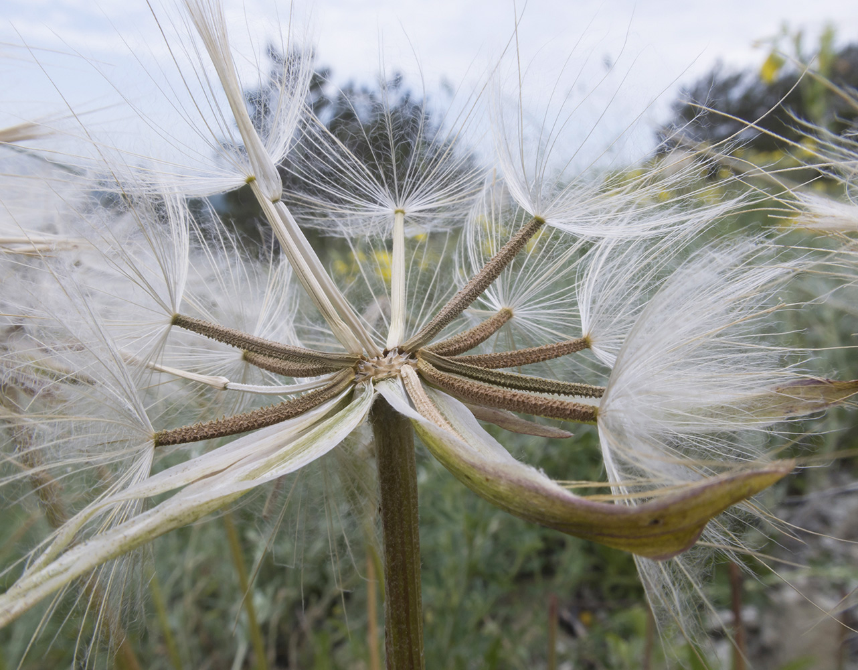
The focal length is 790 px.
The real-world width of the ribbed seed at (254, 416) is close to 0.1cm.
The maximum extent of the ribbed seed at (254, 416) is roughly 1.2cm.
